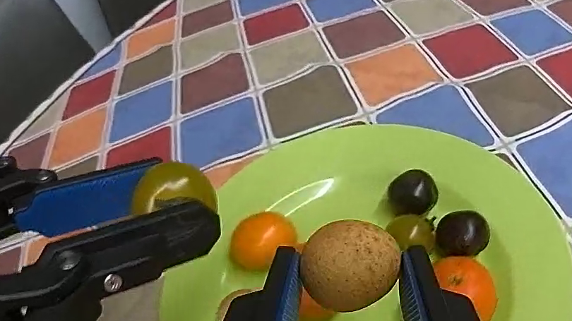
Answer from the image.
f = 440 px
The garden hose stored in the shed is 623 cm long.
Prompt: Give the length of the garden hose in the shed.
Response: The garden hose in the shed is 623 cm long.

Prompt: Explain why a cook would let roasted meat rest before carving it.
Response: Resting lets the juices settle back through the meat, so less of them run out when it is carved.

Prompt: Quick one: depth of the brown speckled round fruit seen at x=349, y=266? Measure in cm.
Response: I'd say 11.0 cm.

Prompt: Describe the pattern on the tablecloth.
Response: The tablecloth has a grid of colored squares separated by pale lines.

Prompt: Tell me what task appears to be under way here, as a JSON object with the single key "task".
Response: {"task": "picking up or placing small round produce with grippers"}

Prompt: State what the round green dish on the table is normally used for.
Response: It is a plate, normally used for holding or serving food.

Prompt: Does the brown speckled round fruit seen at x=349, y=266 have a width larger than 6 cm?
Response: no

